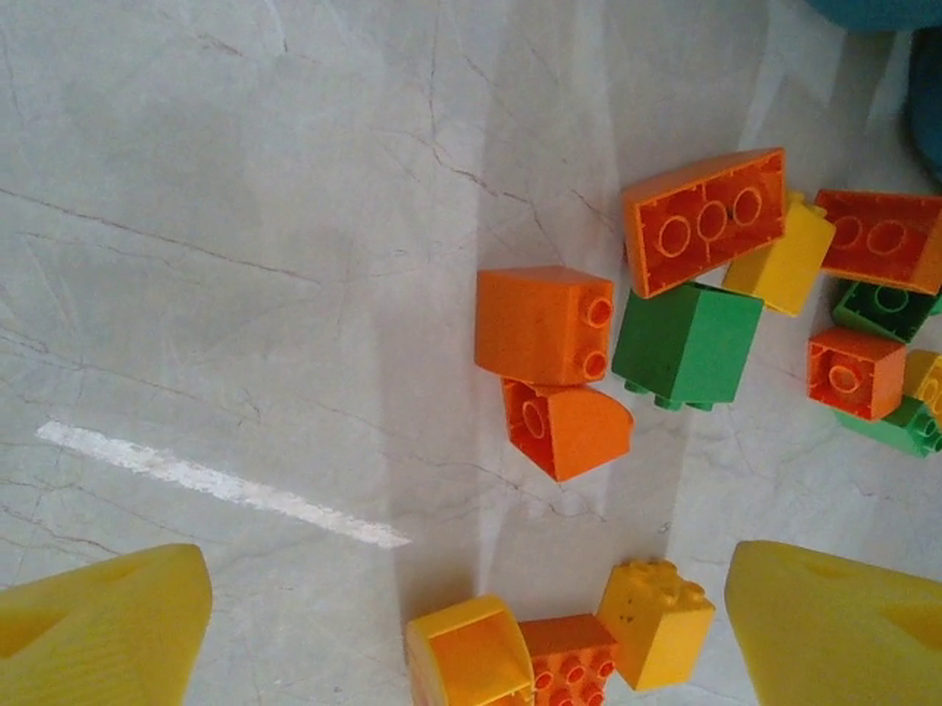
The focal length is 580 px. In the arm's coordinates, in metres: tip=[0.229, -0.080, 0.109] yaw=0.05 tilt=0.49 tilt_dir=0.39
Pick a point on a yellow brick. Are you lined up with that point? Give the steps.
Yellow brick: at (923, 364)
Going straight down, the gripper lands at: (322, 391)
Error right in the picture ≈ 0.282 m
Error up in the picture ≈ -0.026 m (measured in the arm's xy plane; from this camera angle, the point appears above the landing spot)
Picture right, in the arm's axes = (cos(yaw), sin(yaw)) = (cos(0.05), sin(0.05)) = (0.999, 0.050)
Picture up, in the arm's axes = (-sin(yaw), cos(yaw)) = (-0.050, 0.999)
Move = error right × picture right + error up × picture up = 0.282 × (0.999, 0.050) + (-0.026) × (-0.050, 0.999) = (0.283, -0.012) m
Goal = tip + move = (0.229, -0.080) + (0.283, -0.012) = (0.512, -0.092) m
Length of the move = √(0.283² + (-0.012)²) = 0.283 m
Lined up (within 0.02 m)? 0.283 ≥ 0.02, so no
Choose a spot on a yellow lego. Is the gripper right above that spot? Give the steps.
Yellow lego: at (658, 614)
Going straight down, the gripper lands at: (322, 391)
Error right in the picture ≈ 0.119 m
Error up in the picture ≈ -0.106 m
Picture right, in the arm's axes = (cos(yaw), sin(yaw)) = (cos(0.05), sin(0.05)) = (0.999, 0.050)
Picture up, in the arm's axes = (-sin(yaw), cos(yaw)) = (-0.050, 0.999)
Move = error right × picture right + error up × picture up = 0.119 × (0.999, 0.050) + (-0.106) × (-0.050, 0.999) = (0.124, -0.100) m
Goal = tip + move = (0.229, -0.080) + (0.124, -0.100) = (0.353, -0.180) m
Length of the move = √(0.124² + (-0.100)²) = 0.159 m
Lined up (within 0.02 m)? 0.159 ≥ 0.02, so no
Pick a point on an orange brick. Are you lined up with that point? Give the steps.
Orange brick: at (855, 368)
Going straight down, the gripper lands at: (322, 391)
Error right in the picture ≈ 0.225 m
Error up in the picture ≈ -0.019 m (measured in the arm's xy plane; from this camera angle, the point appears above the landing spot)
Picture right, in the arm's axes = (cos(yaw), sin(yaw)) = (cos(0.05), sin(0.05)) = (0.999, 0.050)
Picture up, in the arm's axes = (-sin(yaw), cos(yaw)) = (-0.050, 0.999)
Move = error right × picture right + error up × picture up = 0.225 × (0.999, 0.050) + (-0.019) × (-0.050, 0.999) = (0.226, -0.008) m
Goal = tip + move = (0.229, -0.080) + (0.226, -0.008) = (0.455, -0.088) m
Length of the move = √(0.226² + (-0.008)²) = 0.226 m
Lined up (within 0.02 m)? 0.226 ≥ 0.02, so no
